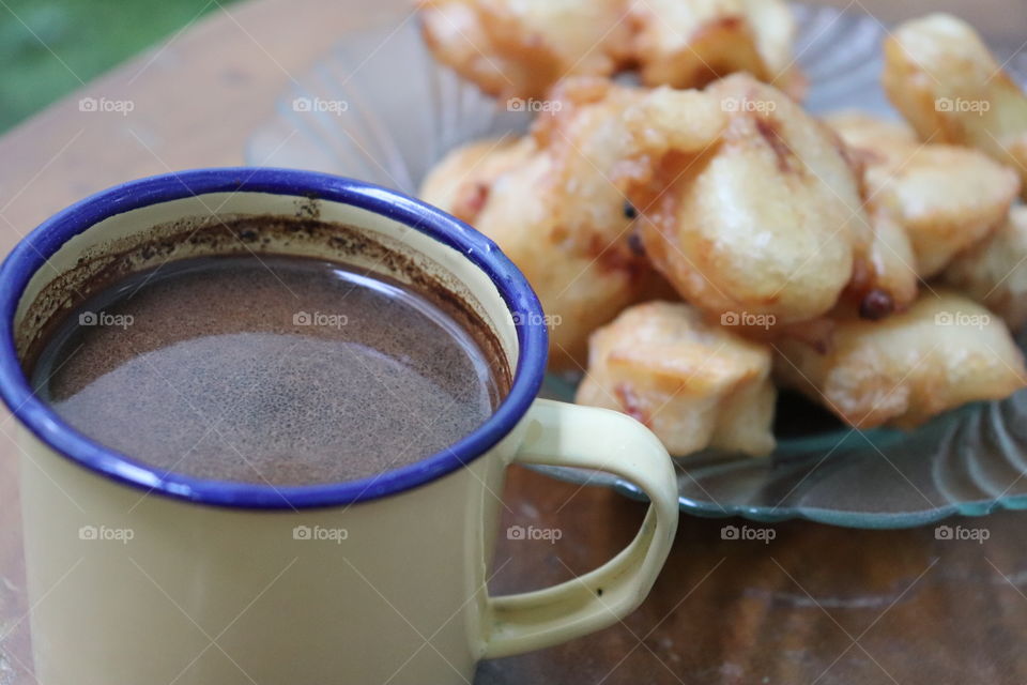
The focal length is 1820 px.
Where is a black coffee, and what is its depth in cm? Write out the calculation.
Position in the image: (267, 373)
Edge pixels: (36, 363), (495, 382)
Span in pixels = √((495 − 36)² + (382 − 363)²) = 459 px
Real span ≈ 6.9 cm
Distance from the camera = focal length × real span / span in pixels = 1820 × 6.9 / 459 = 27.4 cm
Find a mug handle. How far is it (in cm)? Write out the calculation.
Position in the image: (617, 573)
Edge pixels: (555, 643), (622, 414)
Span in pixels = √((622 − 555)² + (643 − 414)²) = 239 px
Real span ≈ 3.6 cm
Distance from the camera = focal length × real span / span in pixels = 1820 × 3.6 / 239 = 27.4 cm
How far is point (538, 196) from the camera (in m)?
0.35
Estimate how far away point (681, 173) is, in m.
0.34
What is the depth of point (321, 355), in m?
0.28
